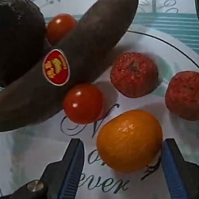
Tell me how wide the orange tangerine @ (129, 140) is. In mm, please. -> Maybe 38 mm.
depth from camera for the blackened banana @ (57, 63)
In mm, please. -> The depth is 138 mm.
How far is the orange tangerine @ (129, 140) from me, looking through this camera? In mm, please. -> Looks like 113 mm.
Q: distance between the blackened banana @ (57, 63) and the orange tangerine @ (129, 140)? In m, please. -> ~0.068 m
